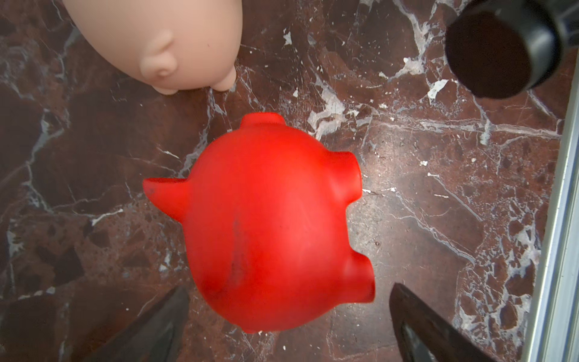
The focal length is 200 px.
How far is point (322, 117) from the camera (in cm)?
19.5
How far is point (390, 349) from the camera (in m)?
0.19
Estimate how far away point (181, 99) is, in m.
0.18
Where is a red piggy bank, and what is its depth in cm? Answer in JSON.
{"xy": [264, 196], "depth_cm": 8.6}
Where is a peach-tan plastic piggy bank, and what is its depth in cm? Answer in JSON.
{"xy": [172, 42], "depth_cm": 10.9}
